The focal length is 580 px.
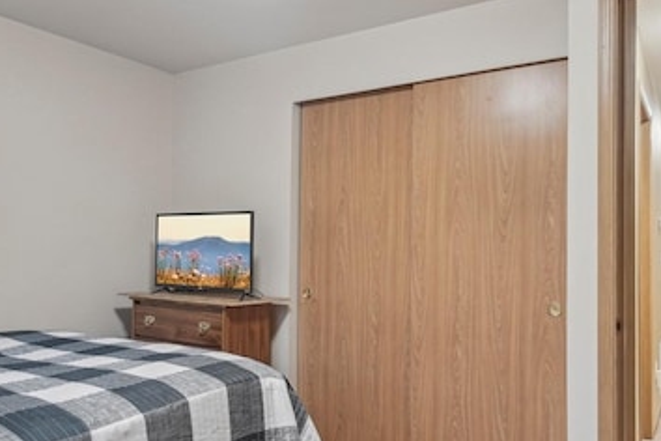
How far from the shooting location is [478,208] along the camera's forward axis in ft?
9.03

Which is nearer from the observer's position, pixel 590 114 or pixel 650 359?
pixel 590 114

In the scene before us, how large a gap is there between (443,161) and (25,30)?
225 cm

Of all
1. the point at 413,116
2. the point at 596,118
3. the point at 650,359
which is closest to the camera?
the point at 596,118

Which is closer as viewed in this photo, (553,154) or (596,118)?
(596,118)

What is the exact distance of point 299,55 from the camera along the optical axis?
3.39 metres

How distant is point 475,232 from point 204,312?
144cm

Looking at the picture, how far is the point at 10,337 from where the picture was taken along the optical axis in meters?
2.17

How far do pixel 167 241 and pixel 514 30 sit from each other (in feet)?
7.01

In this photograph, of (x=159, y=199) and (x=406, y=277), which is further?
(x=159, y=199)

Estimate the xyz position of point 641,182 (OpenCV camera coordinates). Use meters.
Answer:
(1.73, -0.20, 3.35)

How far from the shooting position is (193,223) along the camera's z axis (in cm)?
330

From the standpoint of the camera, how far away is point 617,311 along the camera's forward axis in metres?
1.88

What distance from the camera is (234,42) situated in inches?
131

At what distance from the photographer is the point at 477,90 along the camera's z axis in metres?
2.82

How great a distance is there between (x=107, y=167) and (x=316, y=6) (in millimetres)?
1540

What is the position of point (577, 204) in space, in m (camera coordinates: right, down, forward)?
(0.83, -0.05, 2.00)

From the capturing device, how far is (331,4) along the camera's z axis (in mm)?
2839

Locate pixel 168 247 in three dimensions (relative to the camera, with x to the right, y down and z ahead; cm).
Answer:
(-95, 17, 336)

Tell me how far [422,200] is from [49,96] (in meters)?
2.07

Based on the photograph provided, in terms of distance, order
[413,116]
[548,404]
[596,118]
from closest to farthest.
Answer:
[596,118] → [548,404] → [413,116]

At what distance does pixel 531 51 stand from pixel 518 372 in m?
1.43

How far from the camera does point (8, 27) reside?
2963mm
